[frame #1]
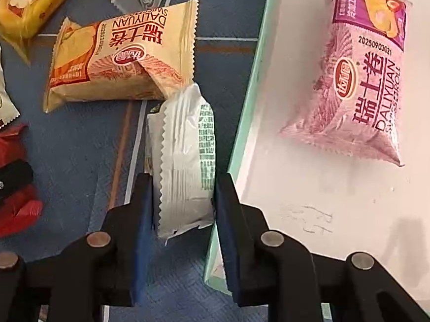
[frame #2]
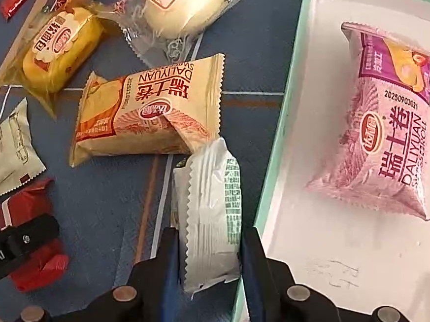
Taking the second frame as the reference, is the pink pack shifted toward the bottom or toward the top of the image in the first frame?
toward the top
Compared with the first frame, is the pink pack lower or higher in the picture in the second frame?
lower
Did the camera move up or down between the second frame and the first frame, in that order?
down
